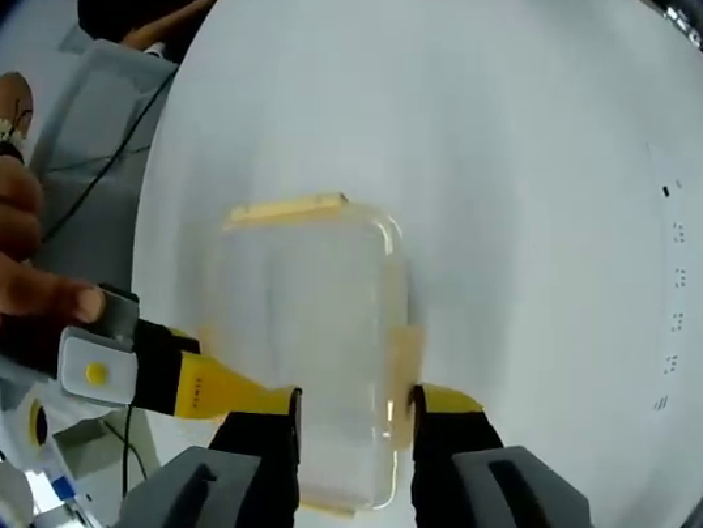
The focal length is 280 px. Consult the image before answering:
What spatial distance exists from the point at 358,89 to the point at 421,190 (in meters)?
0.11

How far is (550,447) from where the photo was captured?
0.480 feet

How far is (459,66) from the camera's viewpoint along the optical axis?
0.18 meters

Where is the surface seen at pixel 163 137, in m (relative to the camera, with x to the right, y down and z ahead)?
(-0.235, -0.159, 0.262)

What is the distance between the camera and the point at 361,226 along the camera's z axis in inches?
7.40

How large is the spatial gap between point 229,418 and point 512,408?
0.19 meters

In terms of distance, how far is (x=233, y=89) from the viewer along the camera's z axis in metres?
0.24

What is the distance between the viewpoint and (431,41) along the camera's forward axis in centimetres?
18.9

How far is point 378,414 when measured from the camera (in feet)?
0.59

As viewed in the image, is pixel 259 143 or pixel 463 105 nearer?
pixel 463 105

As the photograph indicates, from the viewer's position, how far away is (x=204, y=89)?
9.88 inches

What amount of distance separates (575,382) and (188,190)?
391 mm

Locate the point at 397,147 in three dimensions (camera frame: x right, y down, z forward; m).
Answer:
(0.035, -0.087, 0.192)

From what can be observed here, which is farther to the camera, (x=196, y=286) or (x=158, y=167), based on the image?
(x=158, y=167)

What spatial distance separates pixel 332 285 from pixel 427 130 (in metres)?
0.14

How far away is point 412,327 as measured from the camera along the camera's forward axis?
0.597 feet

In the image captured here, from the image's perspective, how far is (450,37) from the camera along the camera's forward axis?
0.606 ft

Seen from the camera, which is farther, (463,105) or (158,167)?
(158,167)

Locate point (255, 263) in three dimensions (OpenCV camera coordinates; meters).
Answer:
(-0.076, -0.001, 0.210)

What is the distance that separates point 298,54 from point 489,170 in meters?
0.22

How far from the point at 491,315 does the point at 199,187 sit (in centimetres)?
27.8
